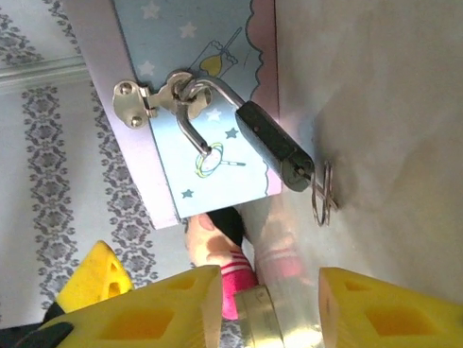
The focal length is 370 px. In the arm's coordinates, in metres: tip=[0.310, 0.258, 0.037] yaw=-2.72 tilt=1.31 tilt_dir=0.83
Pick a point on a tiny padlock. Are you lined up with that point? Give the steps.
Tiny padlock: pixel (270, 141)
Going straight down, the gripper lands at: (386, 250)
Error right in the picture ≈ -0.048 m
Error up in the picture ≈ -0.002 m
Picture right, in the arm's axes = (cos(yaw), sin(yaw)) = (cos(-2.72), sin(-2.72)) = (-0.912, -0.409)
Picture up, in the arm's axes = (-sin(yaw), cos(yaw)) = (0.409, -0.912)
Move = error right × picture right + error up × picture up = -0.048 × (-0.912, -0.409) + (-0.002) × (0.409, -0.912) = (0.043, 0.021) m
New position = tip + move = (0.310, 0.258) + (0.043, 0.021) = (0.353, 0.279) m
Length of the move = √(0.043² + 0.021²) = 0.048 m
Lined up (within 0.02 m)? 0.048 ≥ 0.02, so no
